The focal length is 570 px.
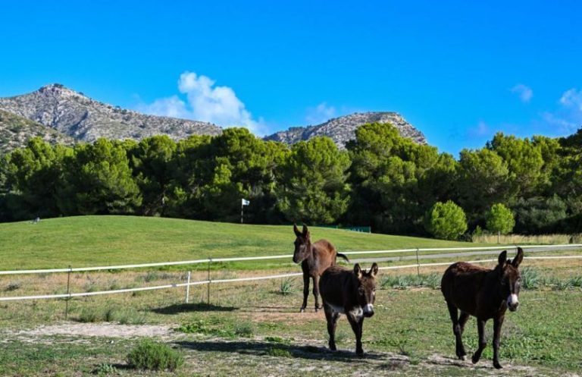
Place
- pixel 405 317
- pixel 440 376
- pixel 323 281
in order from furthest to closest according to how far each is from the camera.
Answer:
1. pixel 405 317
2. pixel 323 281
3. pixel 440 376

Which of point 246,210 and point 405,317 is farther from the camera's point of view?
point 246,210

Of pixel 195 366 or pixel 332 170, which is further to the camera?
pixel 332 170

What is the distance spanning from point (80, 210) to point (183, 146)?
17.0m

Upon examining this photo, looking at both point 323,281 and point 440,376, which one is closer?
point 440,376

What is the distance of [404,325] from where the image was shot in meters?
13.3

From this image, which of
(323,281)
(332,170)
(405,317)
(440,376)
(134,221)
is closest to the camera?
(440,376)

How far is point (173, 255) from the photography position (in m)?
37.4

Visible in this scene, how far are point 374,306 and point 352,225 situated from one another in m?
54.4

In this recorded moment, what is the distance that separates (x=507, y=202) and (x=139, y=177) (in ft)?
149

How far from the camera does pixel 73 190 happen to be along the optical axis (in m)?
70.6

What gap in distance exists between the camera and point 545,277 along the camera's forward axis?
2083 cm

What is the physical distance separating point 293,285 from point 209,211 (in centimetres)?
5171

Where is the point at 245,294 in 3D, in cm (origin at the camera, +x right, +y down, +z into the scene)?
(-159, 368, 1962)

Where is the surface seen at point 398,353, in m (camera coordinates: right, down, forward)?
(1.95, 2.98, 10.25)

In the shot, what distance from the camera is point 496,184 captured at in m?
62.4

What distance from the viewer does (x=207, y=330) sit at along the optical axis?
1270 centimetres

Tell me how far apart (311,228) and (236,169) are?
22.1m

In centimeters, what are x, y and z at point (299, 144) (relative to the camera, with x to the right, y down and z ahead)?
(110, -552, 7119)

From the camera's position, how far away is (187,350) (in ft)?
34.2

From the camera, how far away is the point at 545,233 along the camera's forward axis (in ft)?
193

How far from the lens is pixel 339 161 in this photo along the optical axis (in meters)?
69.7

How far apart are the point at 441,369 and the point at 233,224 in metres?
49.2
